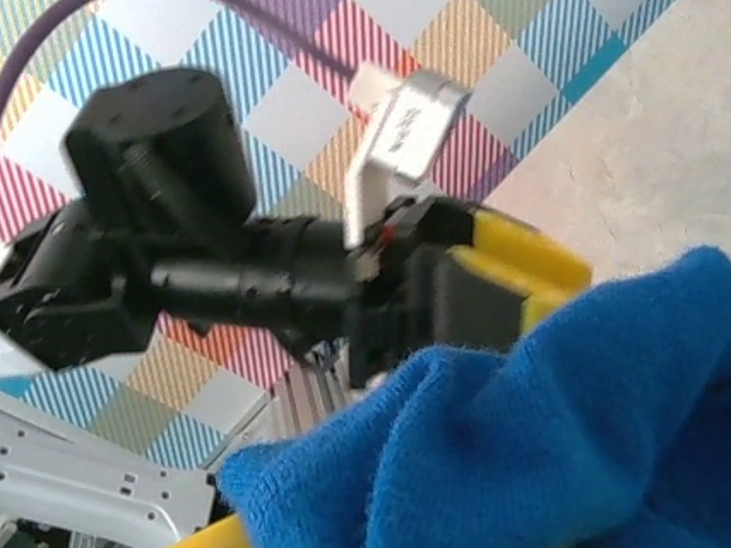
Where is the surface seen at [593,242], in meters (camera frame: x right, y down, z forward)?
(0.198, -0.028, 0.588)

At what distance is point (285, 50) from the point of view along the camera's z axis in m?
0.681

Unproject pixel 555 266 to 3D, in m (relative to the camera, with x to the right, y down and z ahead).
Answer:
(0.090, -0.004, 0.319)

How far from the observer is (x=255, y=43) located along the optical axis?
67.2 cm

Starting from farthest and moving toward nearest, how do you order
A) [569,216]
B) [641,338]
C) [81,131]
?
[569,216]
[81,131]
[641,338]

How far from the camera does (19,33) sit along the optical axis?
0.616 m

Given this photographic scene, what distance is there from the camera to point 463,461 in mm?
72

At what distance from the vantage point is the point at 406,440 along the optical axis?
7.0 centimetres

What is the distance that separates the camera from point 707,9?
637mm

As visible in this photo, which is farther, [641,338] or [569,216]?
[569,216]

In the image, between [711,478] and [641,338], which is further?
[711,478]

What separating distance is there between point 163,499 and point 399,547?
0.496 metres

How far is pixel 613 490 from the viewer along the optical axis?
7.6cm

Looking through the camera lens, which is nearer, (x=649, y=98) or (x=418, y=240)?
(x=418, y=240)

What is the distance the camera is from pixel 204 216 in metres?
0.279

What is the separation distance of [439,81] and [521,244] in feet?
0.307

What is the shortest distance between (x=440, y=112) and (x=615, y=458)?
203 mm

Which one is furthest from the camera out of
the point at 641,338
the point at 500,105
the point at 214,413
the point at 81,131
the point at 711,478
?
the point at 214,413

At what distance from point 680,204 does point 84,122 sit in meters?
0.453

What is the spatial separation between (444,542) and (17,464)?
0.496m

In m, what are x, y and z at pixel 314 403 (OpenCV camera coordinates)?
(-0.060, 0.150, 0.785)

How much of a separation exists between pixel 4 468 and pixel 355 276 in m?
0.345

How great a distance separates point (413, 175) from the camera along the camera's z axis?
0.274 m
